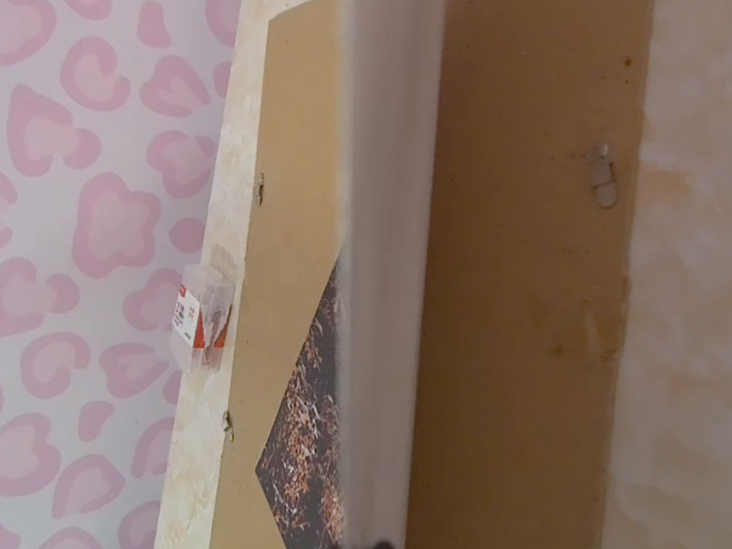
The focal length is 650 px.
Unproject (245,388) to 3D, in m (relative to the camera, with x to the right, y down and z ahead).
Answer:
(-0.084, 0.073, 0.455)

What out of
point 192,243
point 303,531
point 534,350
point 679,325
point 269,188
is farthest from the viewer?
point 192,243

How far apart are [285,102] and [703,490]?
0.330m

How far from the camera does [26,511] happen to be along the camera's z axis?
0.605m

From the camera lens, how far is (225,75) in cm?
60.5

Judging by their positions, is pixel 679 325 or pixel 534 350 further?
pixel 534 350

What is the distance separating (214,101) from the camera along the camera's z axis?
60.6 cm

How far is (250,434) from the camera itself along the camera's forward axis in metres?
0.444

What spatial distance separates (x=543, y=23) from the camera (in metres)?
0.255

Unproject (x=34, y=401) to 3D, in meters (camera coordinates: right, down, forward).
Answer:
(-0.300, 0.106, 0.585)

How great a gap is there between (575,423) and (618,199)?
0.075 meters

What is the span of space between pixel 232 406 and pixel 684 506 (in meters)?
0.330

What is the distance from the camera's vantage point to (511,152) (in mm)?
265

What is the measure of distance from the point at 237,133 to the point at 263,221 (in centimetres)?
9.4

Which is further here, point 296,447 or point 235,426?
point 235,426

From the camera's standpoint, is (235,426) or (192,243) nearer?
(235,426)

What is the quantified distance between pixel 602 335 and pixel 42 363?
1.695ft

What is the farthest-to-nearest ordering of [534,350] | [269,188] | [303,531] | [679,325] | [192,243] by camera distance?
[192,243] → [269,188] → [303,531] → [534,350] → [679,325]

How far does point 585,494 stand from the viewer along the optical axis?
0.230m

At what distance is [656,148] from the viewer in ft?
0.700

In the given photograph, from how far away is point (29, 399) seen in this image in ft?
1.909

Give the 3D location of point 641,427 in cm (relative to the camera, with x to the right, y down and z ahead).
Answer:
(8.8, 4.5, 21.4)

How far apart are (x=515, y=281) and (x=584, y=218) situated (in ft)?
0.125
